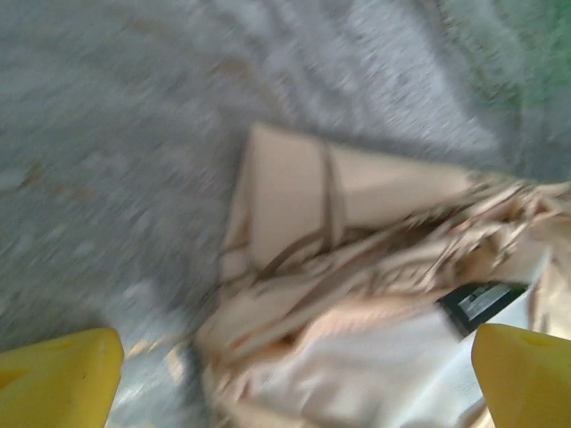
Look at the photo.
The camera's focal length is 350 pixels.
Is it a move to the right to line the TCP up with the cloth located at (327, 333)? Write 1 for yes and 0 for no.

1

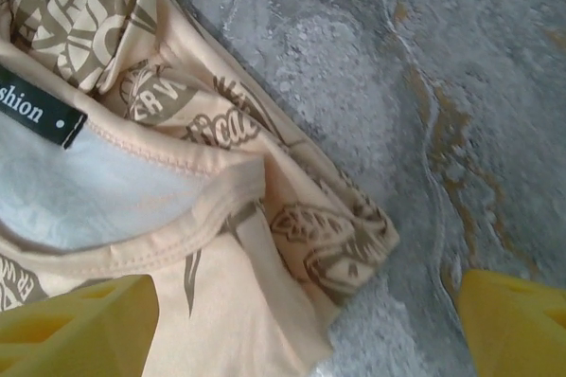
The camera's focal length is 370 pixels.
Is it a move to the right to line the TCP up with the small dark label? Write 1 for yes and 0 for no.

0

